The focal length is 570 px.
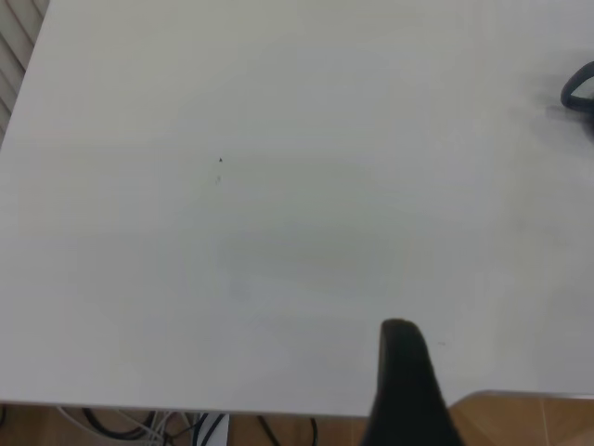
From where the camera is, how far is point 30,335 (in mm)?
497

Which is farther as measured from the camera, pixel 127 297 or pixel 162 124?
pixel 162 124

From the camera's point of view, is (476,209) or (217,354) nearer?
(217,354)

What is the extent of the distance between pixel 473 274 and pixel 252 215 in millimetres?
209

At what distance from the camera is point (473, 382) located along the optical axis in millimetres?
467

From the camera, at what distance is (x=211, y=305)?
1.651 feet

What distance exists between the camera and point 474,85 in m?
0.599

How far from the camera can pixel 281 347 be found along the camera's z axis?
1.589 feet

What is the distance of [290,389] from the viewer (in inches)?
18.46

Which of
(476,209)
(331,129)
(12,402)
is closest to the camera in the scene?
(12,402)

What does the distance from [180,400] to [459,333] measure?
9.44 inches

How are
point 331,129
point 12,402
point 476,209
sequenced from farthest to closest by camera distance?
1. point 331,129
2. point 476,209
3. point 12,402

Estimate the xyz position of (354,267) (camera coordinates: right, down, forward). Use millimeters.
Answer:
(46, 34, 514)

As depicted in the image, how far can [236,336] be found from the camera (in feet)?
1.607

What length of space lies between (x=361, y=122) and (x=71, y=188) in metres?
0.296

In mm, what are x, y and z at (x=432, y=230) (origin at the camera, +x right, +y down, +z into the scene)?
(120, 1, 527)

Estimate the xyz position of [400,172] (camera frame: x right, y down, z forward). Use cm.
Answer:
(9.5, -5.6, 55.6)

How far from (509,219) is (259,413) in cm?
28.4

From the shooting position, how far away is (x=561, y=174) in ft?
1.801

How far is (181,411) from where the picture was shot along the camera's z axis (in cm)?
47.1

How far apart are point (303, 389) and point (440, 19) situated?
1.418 feet

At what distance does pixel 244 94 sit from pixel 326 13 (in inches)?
5.61

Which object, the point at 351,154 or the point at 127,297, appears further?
the point at 351,154
